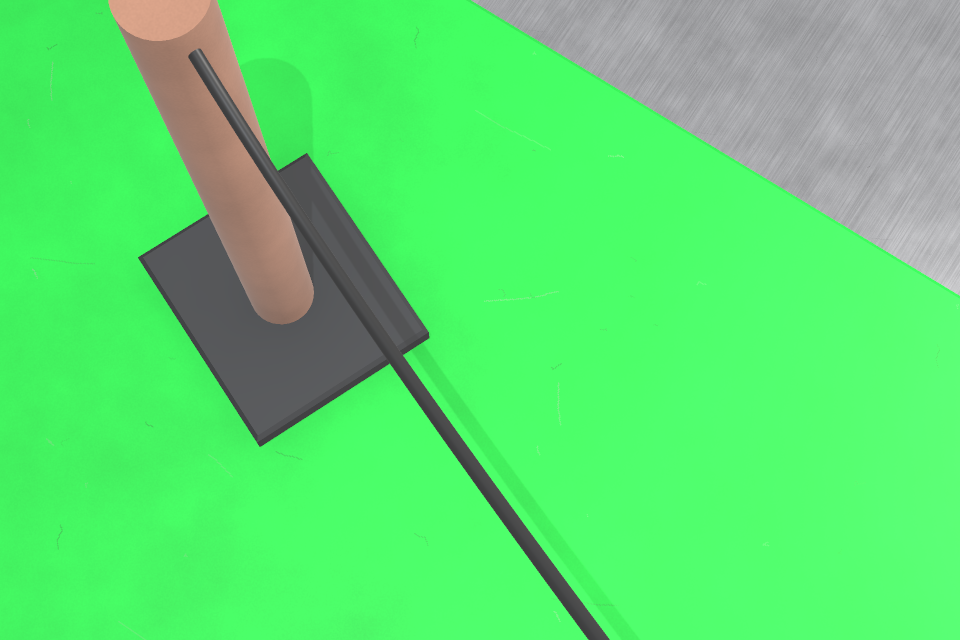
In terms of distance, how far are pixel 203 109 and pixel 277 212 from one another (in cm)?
12.3

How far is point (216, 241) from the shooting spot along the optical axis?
0.781m

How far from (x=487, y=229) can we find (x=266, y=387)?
12.4cm

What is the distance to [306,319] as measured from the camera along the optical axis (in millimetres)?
772

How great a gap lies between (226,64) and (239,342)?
27.3 cm

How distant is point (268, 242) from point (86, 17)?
8.84 inches

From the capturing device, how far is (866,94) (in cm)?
168.0

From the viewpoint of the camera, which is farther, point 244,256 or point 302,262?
point 302,262

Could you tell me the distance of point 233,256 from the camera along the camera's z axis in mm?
680

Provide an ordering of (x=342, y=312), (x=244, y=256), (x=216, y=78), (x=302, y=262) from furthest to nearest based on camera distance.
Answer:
(x=342, y=312), (x=302, y=262), (x=244, y=256), (x=216, y=78)

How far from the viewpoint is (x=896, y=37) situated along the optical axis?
1695mm

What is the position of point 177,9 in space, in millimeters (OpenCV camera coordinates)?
(-82, -84, 476)

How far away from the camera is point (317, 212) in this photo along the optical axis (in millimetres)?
785

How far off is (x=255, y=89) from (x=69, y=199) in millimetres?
99

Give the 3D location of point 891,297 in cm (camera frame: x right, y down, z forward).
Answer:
(18.5, -1.0, 79.1)

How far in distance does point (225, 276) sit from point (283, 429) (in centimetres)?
7.3

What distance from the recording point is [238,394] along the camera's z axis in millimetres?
764

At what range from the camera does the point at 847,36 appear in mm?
1695

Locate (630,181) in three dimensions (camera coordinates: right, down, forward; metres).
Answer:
(0.069, -0.063, 0.804)

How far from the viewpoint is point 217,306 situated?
77.4cm

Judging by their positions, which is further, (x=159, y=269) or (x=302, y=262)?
(x=159, y=269)

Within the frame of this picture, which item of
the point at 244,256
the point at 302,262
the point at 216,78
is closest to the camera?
the point at 216,78
